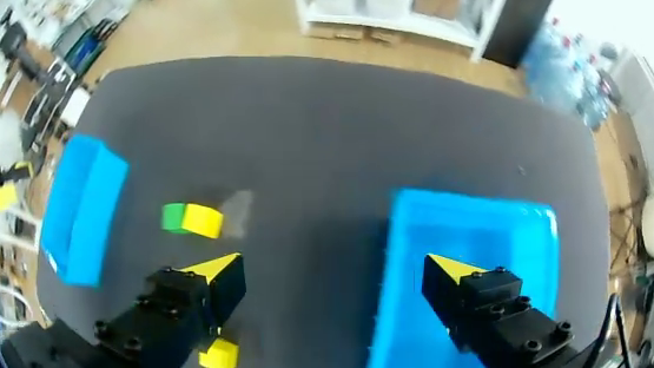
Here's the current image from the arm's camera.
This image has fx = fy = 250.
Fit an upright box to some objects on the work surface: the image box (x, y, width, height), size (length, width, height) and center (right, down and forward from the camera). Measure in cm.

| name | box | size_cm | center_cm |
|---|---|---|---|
| yellow cube | [181, 203, 43, 35] | [3.8, 3.1, 3.1] | [-14.0, 4.4, 25.7] |

